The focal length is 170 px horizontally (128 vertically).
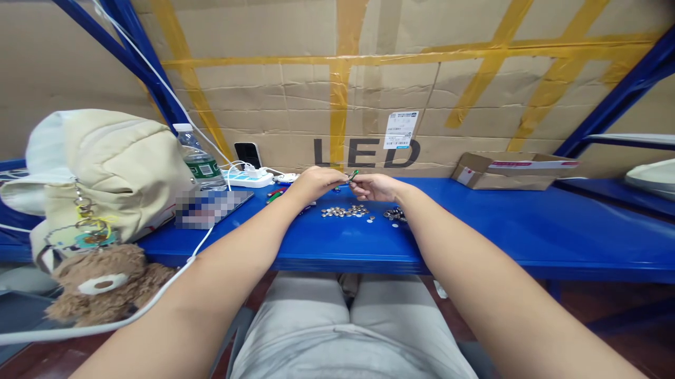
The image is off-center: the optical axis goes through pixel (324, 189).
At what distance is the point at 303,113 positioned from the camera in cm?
45.9

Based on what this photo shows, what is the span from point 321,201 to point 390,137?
328mm

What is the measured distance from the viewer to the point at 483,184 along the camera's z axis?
46.6cm

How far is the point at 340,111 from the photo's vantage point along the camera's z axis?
1.483 feet

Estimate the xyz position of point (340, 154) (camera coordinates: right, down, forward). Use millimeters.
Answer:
(53, -152, 541)

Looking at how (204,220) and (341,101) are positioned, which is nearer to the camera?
(204,220)

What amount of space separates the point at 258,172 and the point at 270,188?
74mm

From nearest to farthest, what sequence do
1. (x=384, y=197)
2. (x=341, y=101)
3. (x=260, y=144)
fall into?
(x=384, y=197) → (x=341, y=101) → (x=260, y=144)

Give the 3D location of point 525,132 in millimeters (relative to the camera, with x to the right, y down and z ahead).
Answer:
(571, -216, 470)

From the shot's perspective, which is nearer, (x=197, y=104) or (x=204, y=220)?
(x=204, y=220)

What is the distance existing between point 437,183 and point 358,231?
1.439 feet

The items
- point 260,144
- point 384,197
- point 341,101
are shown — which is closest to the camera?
point 384,197

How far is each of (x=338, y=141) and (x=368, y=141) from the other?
90mm

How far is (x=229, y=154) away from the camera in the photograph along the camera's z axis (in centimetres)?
54.0

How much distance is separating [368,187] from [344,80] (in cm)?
35.5

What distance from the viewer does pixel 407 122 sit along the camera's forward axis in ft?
1.528

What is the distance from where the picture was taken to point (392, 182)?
0.306 m

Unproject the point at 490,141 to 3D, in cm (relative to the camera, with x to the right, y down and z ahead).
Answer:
(49.0, -18.9, 49.0)

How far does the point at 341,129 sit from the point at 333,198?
0.884 ft

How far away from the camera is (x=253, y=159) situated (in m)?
0.597

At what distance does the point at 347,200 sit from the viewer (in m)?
0.411

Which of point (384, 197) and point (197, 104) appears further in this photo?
point (197, 104)

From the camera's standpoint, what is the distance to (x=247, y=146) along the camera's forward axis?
23.16 inches
